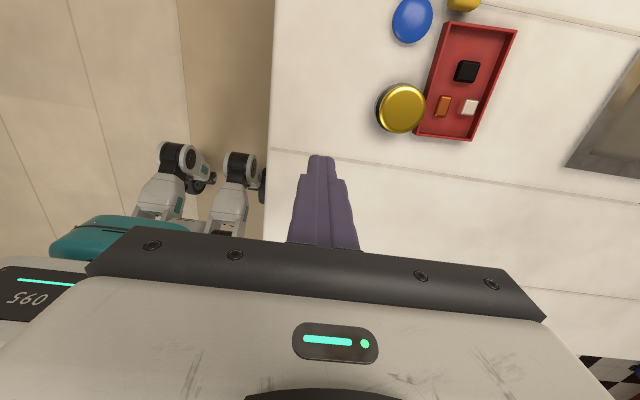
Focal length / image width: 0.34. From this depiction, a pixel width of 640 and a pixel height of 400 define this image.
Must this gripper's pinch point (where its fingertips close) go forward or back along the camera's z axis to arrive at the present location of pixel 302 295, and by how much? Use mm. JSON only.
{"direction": "back", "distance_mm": 142}

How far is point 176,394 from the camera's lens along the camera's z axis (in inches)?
1.61

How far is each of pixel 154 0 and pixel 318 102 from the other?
108.8cm

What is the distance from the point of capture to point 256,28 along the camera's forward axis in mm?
1060

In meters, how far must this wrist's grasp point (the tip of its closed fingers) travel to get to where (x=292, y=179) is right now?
0.428

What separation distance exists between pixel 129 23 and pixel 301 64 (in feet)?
3.686

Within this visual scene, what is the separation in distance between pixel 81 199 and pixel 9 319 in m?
1.572

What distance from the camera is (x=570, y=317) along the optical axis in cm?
89.1

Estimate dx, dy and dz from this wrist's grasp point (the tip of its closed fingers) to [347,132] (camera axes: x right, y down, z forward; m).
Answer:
(0.066, -0.135, 0.363)

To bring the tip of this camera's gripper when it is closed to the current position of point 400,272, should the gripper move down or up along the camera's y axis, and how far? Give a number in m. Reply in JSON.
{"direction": "down", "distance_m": 0.051}

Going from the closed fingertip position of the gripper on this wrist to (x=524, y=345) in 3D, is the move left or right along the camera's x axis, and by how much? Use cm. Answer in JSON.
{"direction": "right", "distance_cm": 5.1}

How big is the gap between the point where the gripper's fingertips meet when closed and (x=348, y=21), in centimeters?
42.1

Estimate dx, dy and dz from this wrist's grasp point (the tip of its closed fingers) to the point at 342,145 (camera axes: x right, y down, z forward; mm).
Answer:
(55, -107, 378)

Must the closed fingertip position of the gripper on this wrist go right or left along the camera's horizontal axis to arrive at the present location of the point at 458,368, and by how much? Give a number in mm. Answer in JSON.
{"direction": "right", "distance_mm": 30}

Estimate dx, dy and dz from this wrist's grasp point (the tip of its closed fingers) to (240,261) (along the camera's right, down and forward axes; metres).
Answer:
(-0.024, 0.046, -0.137)

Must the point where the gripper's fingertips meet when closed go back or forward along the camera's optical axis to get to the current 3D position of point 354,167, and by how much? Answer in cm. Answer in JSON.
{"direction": "forward", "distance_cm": 40.5}

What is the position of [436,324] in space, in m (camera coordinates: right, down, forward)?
(0.030, 0.032, 0.060)

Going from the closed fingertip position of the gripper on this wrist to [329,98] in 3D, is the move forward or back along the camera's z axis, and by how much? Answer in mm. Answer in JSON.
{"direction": "forward", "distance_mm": 327}

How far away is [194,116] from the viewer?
4.062ft

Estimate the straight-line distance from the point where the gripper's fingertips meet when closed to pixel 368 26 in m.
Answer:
0.426
